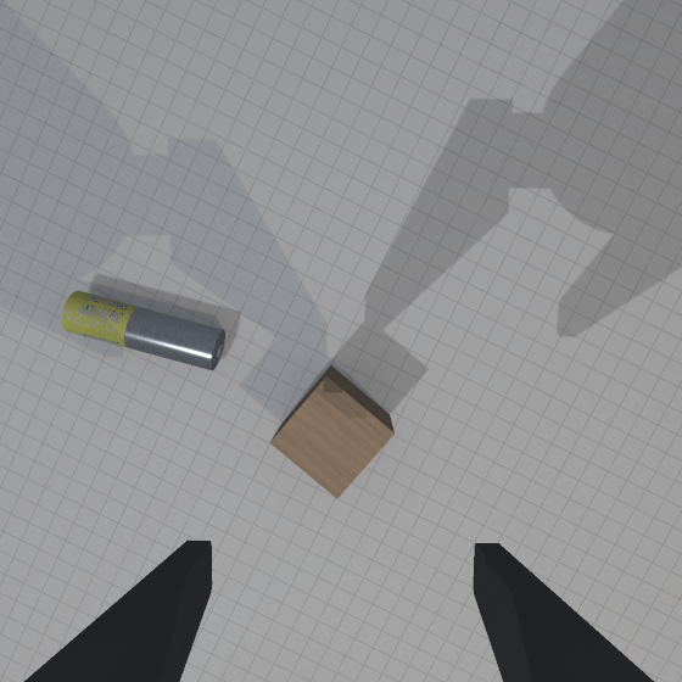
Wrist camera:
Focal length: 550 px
**Please compare the cube at (334, 432) and point (52, 415) and say which is nearer to the camera.**
cube at (334, 432)

**Please compare point (230, 445) and point (342, 412) and say which is nearer to the camera.**
point (342, 412)

**Measure how far the cube at (334, 432) and point (252, 588) are from each other. In cm, please. Digits only.**
9.7

**In the actual world, point (670, 132) is how far from the battery at (143, 330) in cm? Digits only.**
23.6

**What's the camera's distance to the battery at (143, 330) in cm? Digits only.**
22.9

**How far does the camera sit from point (670, 132) in cm? Digits only.**
23.3

**Kindly provide the distance between point (342, 412) and point (344, 14). In cm, please. Digits only.**
16.6

